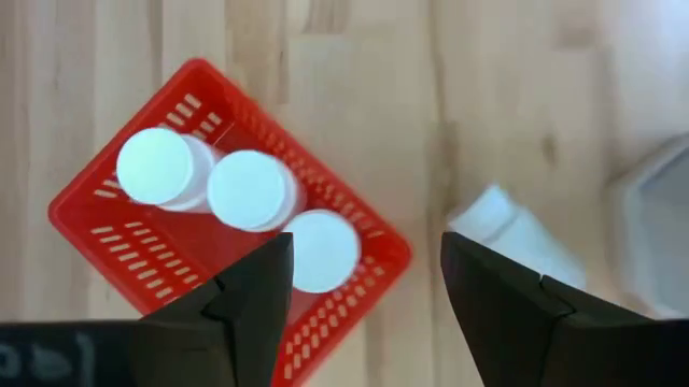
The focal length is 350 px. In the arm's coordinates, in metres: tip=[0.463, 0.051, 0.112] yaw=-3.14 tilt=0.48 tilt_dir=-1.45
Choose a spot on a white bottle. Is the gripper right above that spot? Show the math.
White bottle: pixel (166, 159)
Where the gripper would land: (371, 243)
Gap right in the picture ≈ -0.093 m
Gap up in the picture ≈ 0.038 m
Picture right, in the arm's axes = (cos(yaw), sin(yaw)) = (cos(-3.14), sin(-3.14)) = (-1.000, -0.002)
Picture up, in the arm's axes = (-sin(yaw), cos(yaw)) = (0.002, -1.000)
Move = gap right · picture right + gap up · picture up = -0.093 · (-1.000, -0.002) + 0.038 · (0.002, -1.000) = (0.093, -0.038) m
New position = tip + move = (0.463, 0.051) + (0.093, -0.038) = (0.556, 0.013) m
Distance to move = √(0.093² + (-0.038)²) = 0.100 m
Lined up (within 0.02 m)? 0.100 ≥ 0.02, so no
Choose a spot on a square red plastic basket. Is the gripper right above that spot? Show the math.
Square red plastic basket: pixel (156, 251)
Where the gripper would land: (371, 243)
Gap right in the picture ≈ -0.128 m
Gap up in the picture ≈ -0.006 m
Picture right, in the arm's axes = (cos(yaw), sin(yaw)) = (cos(-3.14), sin(-3.14)) = (-1.000, -0.002)
Picture up, in the arm's axes = (-sin(yaw), cos(yaw)) = (0.002, -1.000)
Move = gap right · picture right + gap up · picture up = -0.128 · (-1.000, -0.002) + (-0.006) · (0.002, -1.000) = (0.128, 0.006) m
New position = tip + move = (0.463, 0.051) + (0.128, 0.006) = (0.591, 0.057) m
Distance to move = √(0.128² + 0.006²) = 0.128 m
Lined up (within 0.02 m)? 0.128 ≥ 0.02, so no
